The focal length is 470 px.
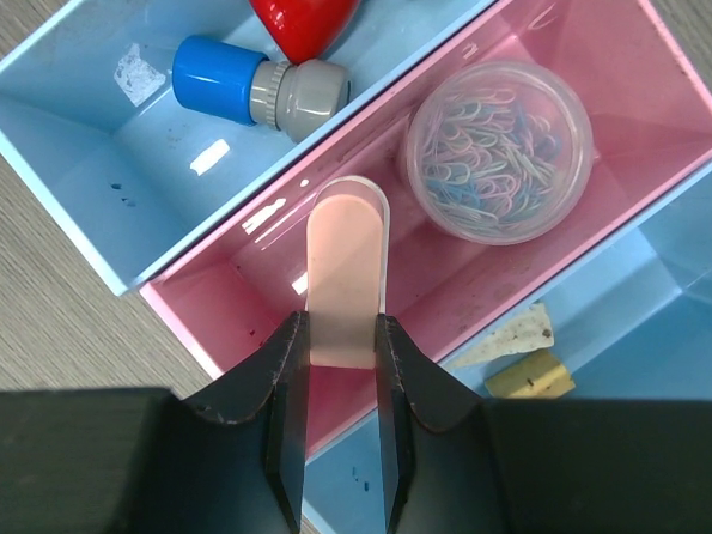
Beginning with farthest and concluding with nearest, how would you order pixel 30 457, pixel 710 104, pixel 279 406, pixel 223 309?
1. pixel 223 309
2. pixel 710 104
3. pixel 279 406
4. pixel 30 457

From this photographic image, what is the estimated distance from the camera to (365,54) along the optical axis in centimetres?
19.7

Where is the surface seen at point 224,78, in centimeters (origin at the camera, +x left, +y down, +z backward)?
(4.8, -6.9, -17.2)

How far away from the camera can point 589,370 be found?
0.210 metres

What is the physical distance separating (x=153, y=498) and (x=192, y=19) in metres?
0.176

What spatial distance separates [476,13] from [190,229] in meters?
0.141

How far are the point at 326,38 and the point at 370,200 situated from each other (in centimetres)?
7.7

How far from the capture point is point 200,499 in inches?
1.98

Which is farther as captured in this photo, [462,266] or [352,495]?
[462,266]

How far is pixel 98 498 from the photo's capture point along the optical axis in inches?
1.22

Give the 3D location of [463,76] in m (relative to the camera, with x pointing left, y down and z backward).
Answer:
(-0.036, -0.063, -0.155)

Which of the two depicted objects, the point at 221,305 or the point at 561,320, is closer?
the point at 221,305

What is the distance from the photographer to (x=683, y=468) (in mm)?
31

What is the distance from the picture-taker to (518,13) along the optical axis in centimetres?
16.5

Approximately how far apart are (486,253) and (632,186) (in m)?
0.064

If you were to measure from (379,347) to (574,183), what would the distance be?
0.085m

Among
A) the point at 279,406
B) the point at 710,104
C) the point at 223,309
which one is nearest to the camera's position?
the point at 279,406

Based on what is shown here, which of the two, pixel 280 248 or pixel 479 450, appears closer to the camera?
pixel 479 450

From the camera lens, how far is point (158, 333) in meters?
0.218

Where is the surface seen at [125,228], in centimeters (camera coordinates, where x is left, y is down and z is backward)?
(7.7, -1.3, -15.5)

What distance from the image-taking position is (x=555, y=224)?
154 mm

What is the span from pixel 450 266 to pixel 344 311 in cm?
8.1

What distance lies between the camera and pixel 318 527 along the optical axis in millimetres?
149
